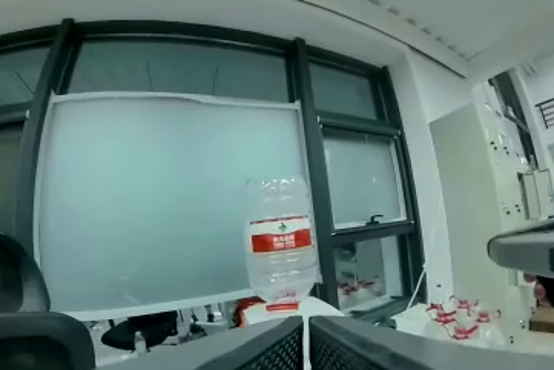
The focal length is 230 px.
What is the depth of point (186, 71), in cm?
130.3
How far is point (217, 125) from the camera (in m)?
1.294
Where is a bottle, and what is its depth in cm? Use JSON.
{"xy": [280, 254], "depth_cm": 68.9}
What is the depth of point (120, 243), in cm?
99.4
